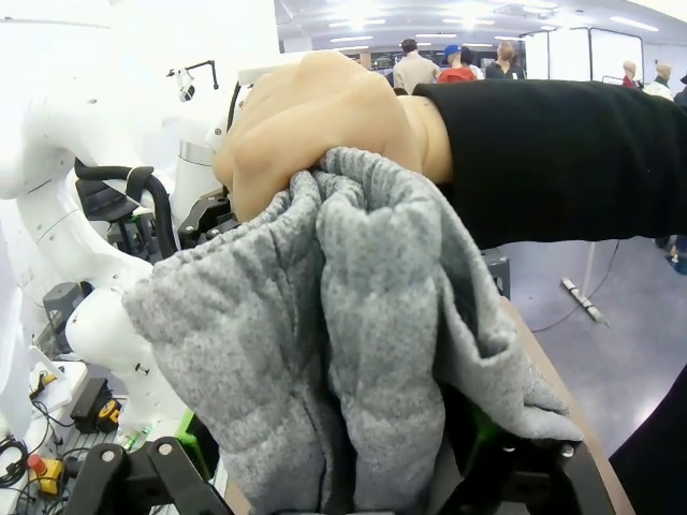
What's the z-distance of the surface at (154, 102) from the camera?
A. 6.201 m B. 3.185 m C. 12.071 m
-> B
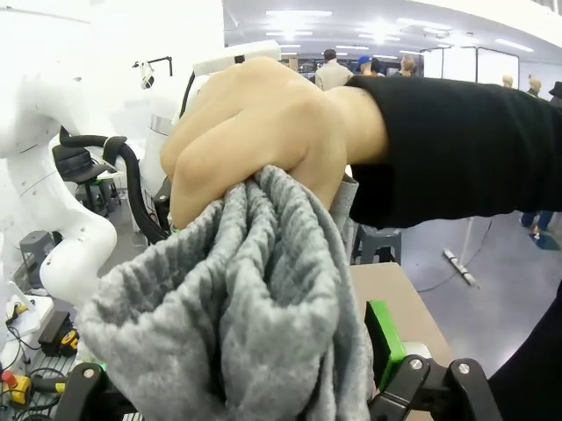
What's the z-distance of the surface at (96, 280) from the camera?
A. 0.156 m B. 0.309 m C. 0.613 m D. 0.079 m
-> C
